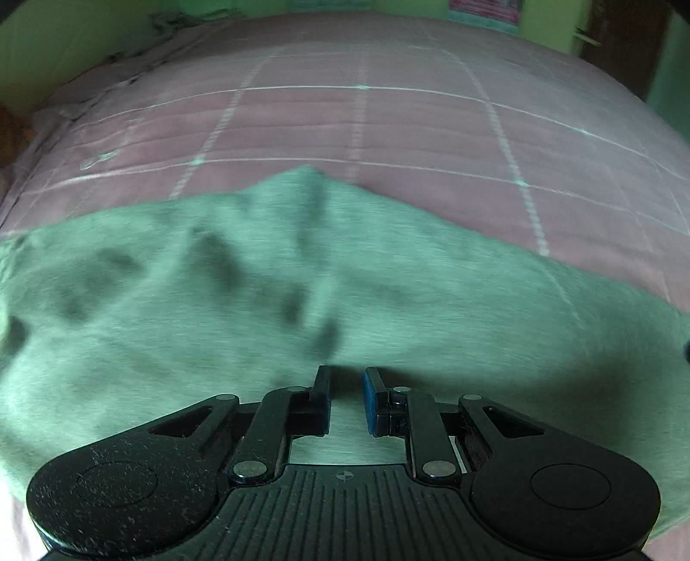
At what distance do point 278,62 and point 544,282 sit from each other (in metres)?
0.570

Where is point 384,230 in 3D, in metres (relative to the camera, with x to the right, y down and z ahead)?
(0.026, -0.043, 0.210)

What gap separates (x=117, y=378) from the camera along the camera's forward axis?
0.154 meters

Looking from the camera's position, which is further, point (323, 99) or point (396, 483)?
point (323, 99)

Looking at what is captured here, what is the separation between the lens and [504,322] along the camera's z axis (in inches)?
6.94

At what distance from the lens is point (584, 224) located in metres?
0.240

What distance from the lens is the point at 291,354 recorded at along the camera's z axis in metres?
0.164

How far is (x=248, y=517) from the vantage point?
46mm

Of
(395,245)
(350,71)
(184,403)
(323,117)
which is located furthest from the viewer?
(350,71)

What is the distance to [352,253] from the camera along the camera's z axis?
0.203 m

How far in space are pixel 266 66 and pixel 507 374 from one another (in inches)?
23.47

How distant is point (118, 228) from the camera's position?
0.209m

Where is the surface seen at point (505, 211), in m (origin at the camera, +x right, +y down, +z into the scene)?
(0.138, -0.073, 0.245)

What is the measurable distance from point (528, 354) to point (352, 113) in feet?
1.046

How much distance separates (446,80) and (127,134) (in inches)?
19.97

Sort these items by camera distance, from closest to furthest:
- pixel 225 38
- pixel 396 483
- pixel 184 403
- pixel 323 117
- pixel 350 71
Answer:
pixel 396 483
pixel 184 403
pixel 323 117
pixel 350 71
pixel 225 38

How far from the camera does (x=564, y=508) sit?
41 mm

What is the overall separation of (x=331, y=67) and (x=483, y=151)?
31.6 centimetres

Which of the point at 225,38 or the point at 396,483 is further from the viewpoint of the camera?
the point at 225,38

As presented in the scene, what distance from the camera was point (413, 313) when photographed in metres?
0.179

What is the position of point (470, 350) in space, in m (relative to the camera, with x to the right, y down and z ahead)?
(0.069, 0.030, 0.166)

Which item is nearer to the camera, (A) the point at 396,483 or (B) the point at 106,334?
(A) the point at 396,483

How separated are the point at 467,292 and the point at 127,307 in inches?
8.60
